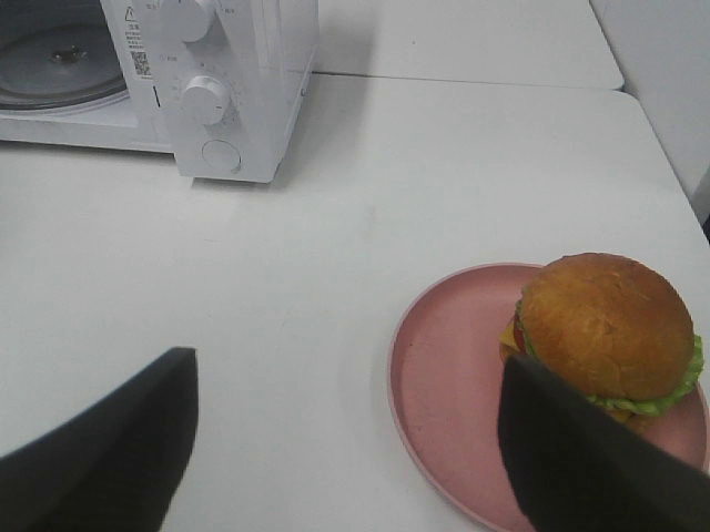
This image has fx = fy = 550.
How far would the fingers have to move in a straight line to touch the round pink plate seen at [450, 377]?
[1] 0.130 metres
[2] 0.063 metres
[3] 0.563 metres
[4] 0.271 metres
4
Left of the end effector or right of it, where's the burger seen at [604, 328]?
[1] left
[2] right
2
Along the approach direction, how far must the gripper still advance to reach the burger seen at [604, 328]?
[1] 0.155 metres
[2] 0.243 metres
1
